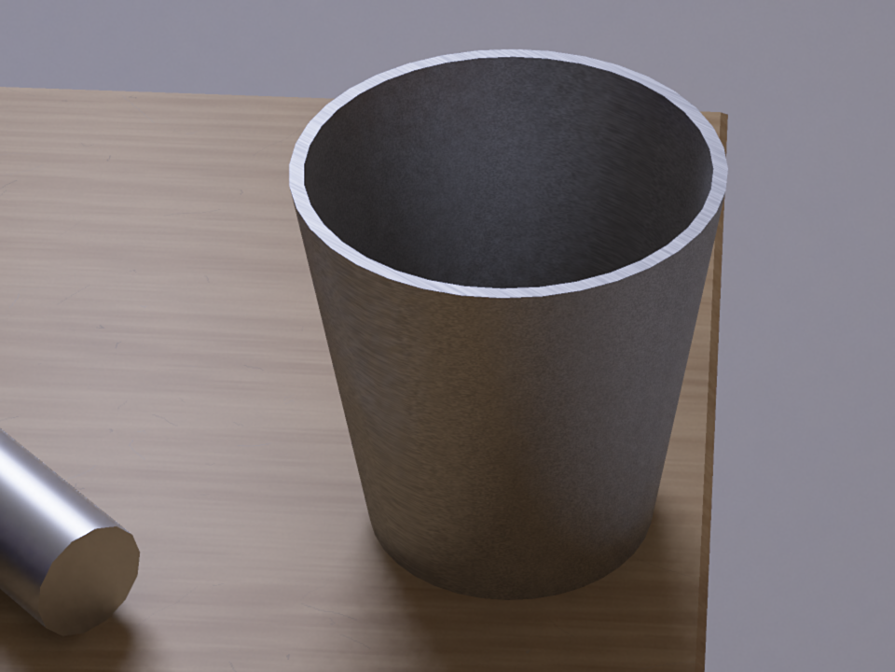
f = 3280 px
Query: distance from camera to the cup near column 509, row 383? Use centimeters. Just the number.
Result: 66.5
Query: distance from camera to point column 111, row 536? Use centimeters. Just the number.
Result: 70.0
Query: distance from camera to point column 440, row 449? Use centimeters. Just the number.
Result: 68.4
Query: distance from camera to point column 538, row 141? Use centimeters. Just the number.
Result: 72.7
Query: distance from camera to point column 282, row 174? Use centimeters. Just the number.
Result: 84.6
Query: distance from camera to point column 350, row 178? Use centimeters. Just the number.
Result: 71.1
